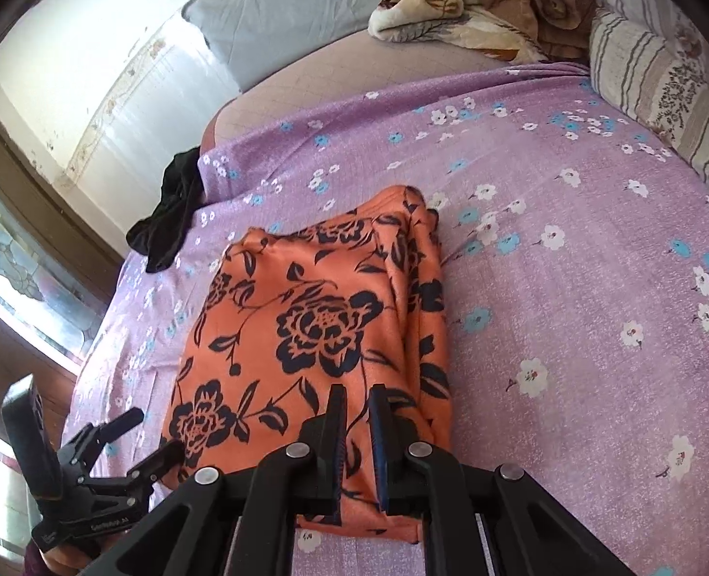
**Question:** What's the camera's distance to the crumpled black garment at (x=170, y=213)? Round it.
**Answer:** Around 60 cm

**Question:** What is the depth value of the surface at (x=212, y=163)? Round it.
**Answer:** Around 56 cm

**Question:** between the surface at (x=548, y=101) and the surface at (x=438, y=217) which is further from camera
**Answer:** The surface at (x=548, y=101)

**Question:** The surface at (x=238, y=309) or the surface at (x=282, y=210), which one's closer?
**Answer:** The surface at (x=238, y=309)

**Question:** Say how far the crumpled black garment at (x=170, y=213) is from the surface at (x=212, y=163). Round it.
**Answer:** Around 17 cm

